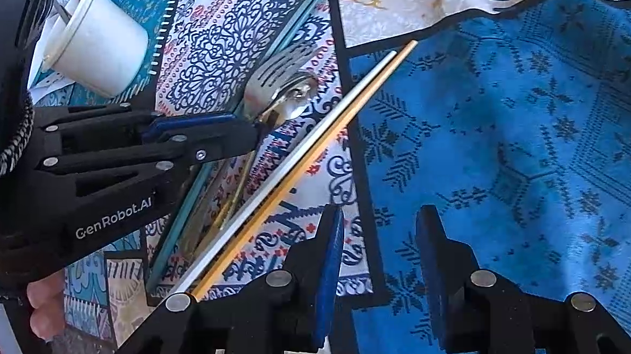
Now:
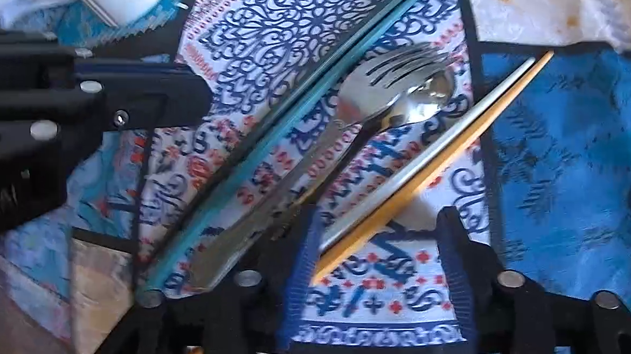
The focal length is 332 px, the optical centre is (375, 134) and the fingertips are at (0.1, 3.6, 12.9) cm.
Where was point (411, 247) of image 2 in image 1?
[302, 221]
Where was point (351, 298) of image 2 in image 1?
[269, 264]
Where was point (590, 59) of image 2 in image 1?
[450, 33]
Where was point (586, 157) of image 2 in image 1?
[448, 126]
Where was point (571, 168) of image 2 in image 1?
[432, 138]
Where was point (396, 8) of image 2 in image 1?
[284, 39]
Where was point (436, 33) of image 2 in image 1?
[313, 52]
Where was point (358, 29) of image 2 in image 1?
[259, 64]
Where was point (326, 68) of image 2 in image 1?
[238, 99]
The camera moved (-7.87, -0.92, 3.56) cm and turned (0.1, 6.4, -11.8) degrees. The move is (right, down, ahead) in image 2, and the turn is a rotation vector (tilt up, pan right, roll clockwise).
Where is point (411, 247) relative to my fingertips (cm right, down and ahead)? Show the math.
Same point in image 1: (302, 221)
Lens distortion: small
Corrected for the turn = (302, 221) rotated by (-0.1, -6.4, 11.8) degrees = (245, 203)
Disparity in x = 245 - 411 = -166 px
Pixels from centre = 245 - 375 = -130 px
Depth = (focal length * move right - pixels from centre * move ahead) / disparity = (332 * (-7.87) - (-130) * 3.56) / (-166) = (-2612.84 - (-462.8)) / (-166) = -2150.04 / (-166) = 13.0 cm
Right of the camera ~ 1.5 cm
Down from the camera ~ 4.6 cm
Offset = (right, down, depth) - fingertips = (1.5, 4.6, 13.0) - (0.1, 3.6, 12.9) = (1.4, 1.0, 0.1) cm
Would the fingertips close on that exact spot? yes
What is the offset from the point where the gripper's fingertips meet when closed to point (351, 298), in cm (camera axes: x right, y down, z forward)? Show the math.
Same point in image 1: (269, 264)
Lens distortion: too large to triangulate
Estimated depth ~ 11.9 cm
Right of the camera ~ -0.9 cm
Down from the camera ~ 6.5 cm
Offset = (right, down, depth) - fingertips = (-0.9, 6.5, 11.9) - (0.1, 3.6, 12.9) = (-1.0, 2.9, -1.0) cm
Would the fingertips close on that exact spot? no
